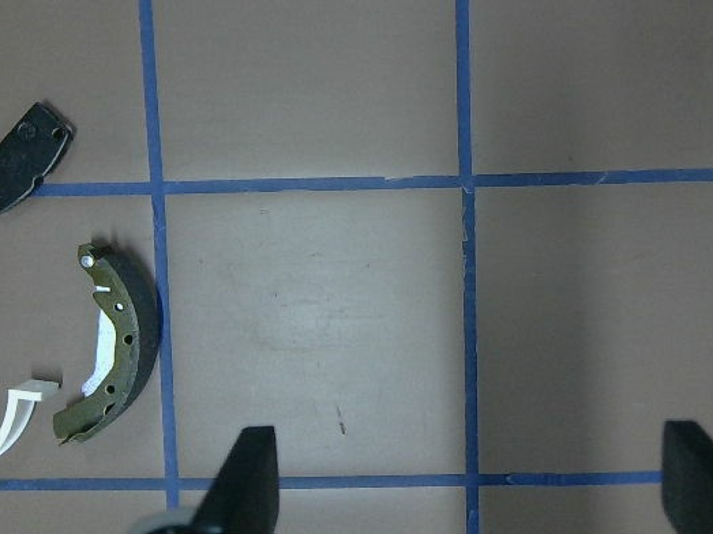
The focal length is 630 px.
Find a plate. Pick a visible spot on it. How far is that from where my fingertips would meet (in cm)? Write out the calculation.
Where the fingertips would meet: pixel (465, 436), depth ≈ 16.0 cm
Plate: pixel (25, 155), depth ≈ 47.6 cm
Ahead = object depth - fingertip depth = 47.6 - 16.0 = 31.6 cm
Right of the fingertips ≈ -30.8 cm
Down from the fingertips ≈ -9.8 cm
Straight-line distance = sqrt(ahead^2 + right^2 + down^2) = sqrt(31.6^2 + (-30.8)^2 + (-9.8)^2) = 45.2 cm
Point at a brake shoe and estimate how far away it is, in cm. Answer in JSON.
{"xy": [112, 342], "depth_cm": 48.4}
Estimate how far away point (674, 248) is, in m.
0.49
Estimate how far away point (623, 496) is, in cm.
50.4
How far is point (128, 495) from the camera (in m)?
0.51
